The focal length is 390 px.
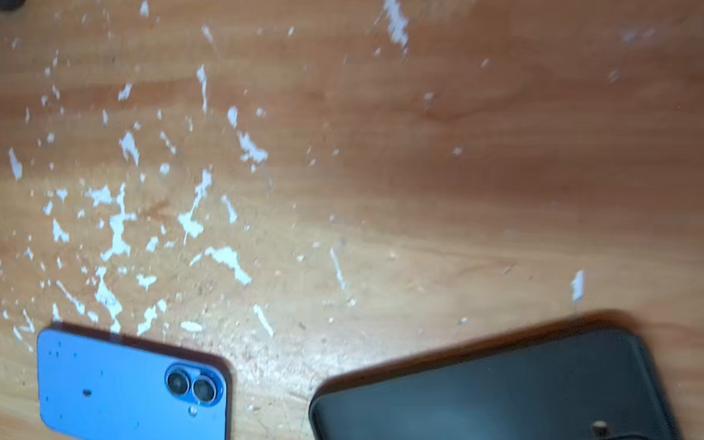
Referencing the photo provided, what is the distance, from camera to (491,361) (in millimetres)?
195

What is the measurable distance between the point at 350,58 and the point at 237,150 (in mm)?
72

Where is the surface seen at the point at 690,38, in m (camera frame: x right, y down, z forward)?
(0.124, -0.064, 0.187)

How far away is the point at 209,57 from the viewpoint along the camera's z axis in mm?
209

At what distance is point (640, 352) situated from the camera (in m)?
0.189

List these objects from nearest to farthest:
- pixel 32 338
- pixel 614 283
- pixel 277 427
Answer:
pixel 614 283
pixel 277 427
pixel 32 338

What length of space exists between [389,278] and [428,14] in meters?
0.116

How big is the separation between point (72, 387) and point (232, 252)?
0.494 feet

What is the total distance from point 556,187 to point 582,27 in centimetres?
6.0

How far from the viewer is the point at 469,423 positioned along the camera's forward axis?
0.656 feet

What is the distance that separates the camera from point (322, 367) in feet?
0.699

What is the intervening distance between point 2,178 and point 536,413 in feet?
1.134

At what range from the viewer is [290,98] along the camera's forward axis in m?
0.206

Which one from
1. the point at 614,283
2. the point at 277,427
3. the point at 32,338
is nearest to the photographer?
the point at 614,283

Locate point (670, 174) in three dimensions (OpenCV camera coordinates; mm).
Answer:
(123, -16, 190)

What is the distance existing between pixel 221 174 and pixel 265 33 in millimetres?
72

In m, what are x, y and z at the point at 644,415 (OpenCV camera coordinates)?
(0.118, 0.077, 0.191)

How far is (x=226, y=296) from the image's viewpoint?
21.8 cm

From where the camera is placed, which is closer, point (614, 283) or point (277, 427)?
point (614, 283)

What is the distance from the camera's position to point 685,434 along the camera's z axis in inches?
7.68

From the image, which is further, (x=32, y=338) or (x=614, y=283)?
(x=32, y=338)

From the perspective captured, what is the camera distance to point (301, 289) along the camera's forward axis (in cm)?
21.2

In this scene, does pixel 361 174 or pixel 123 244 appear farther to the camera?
pixel 123 244
